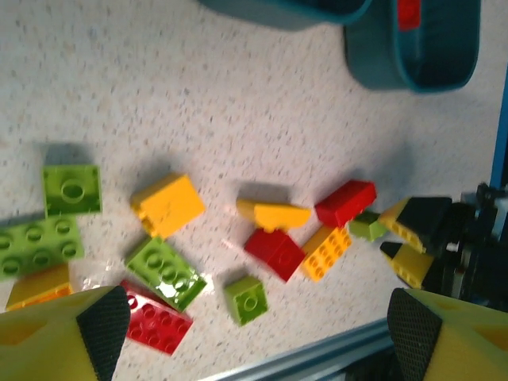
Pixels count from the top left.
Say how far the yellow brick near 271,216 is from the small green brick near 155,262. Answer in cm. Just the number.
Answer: 10.0
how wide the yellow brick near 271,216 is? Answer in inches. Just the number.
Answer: 1.0
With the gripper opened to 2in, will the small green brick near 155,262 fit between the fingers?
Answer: Yep.
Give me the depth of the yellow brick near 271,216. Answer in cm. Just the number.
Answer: 26.4
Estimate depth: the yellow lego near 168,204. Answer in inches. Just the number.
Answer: 8.5
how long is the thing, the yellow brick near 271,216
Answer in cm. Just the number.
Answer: 6.1
